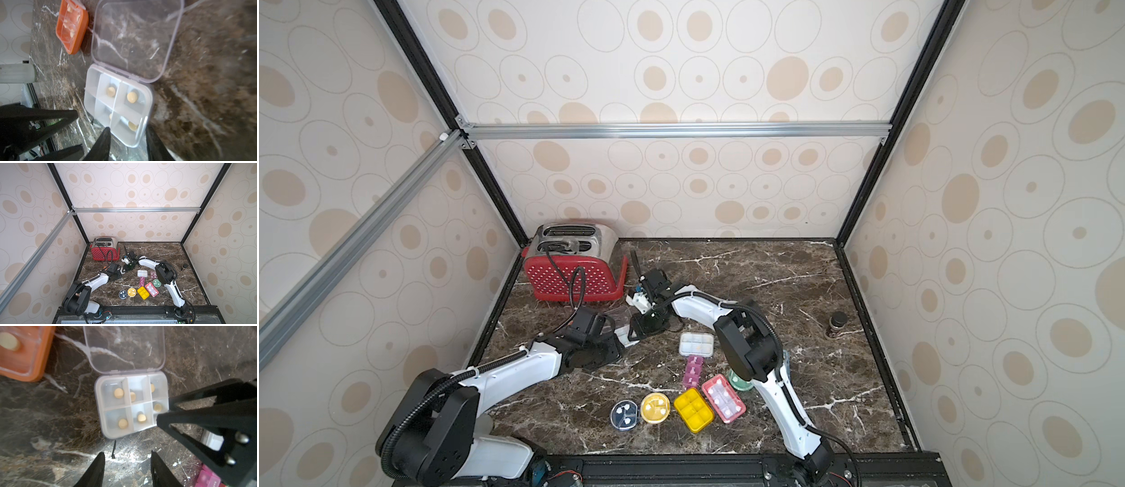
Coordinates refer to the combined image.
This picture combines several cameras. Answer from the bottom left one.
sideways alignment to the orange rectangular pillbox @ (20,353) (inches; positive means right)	-3.6
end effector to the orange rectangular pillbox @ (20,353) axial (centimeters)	2.5
